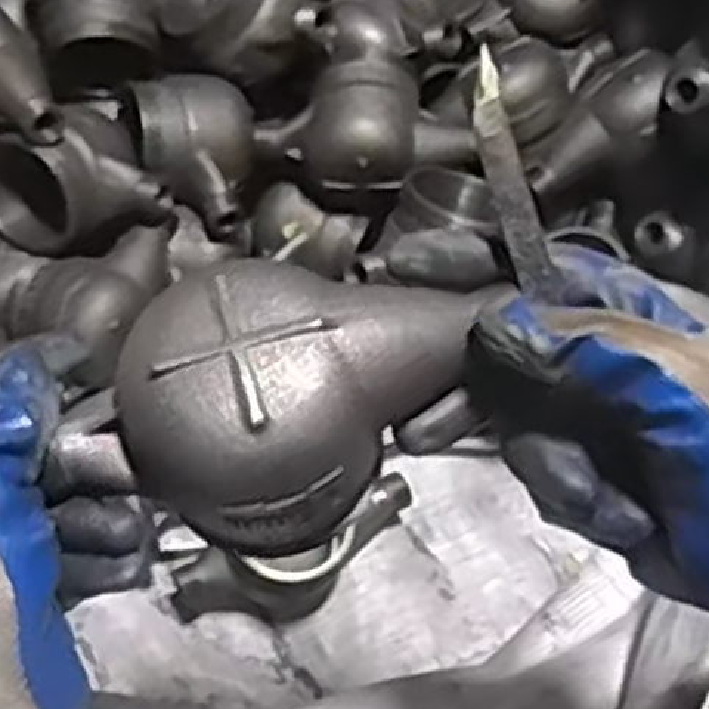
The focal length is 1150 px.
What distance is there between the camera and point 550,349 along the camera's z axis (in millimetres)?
326

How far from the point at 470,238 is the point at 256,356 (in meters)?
0.086

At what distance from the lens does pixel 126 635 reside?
735 mm

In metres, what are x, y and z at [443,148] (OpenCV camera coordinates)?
(0.057, -0.132, 0.748)

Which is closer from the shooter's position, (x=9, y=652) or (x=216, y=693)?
(x=9, y=652)

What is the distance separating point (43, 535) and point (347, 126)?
49.2 cm

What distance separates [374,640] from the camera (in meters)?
0.743

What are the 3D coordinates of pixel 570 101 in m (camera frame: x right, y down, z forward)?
(0.145, -0.169, 0.782)

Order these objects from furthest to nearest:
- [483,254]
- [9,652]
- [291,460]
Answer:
[483,254]
[291,460]
[9,652]

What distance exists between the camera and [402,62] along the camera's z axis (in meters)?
0.781

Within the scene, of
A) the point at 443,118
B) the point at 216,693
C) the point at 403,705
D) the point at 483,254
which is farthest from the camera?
the point at 443,118

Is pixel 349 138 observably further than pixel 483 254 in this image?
Yes

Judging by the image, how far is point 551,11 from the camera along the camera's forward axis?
821 mm

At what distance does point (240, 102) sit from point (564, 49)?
0.773 feet

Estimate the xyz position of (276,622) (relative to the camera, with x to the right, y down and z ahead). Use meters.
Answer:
(-0.052, 0.179, 0.756)

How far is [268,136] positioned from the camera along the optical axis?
30.60 inches

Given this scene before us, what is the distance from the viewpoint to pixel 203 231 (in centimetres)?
76.7

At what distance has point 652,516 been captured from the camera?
0.339m

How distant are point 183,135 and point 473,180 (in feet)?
0.621

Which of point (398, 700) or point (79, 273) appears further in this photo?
point (79, 273)

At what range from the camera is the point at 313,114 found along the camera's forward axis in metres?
0.756

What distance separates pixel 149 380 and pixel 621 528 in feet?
0.482

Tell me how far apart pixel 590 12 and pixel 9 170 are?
1.350 feet
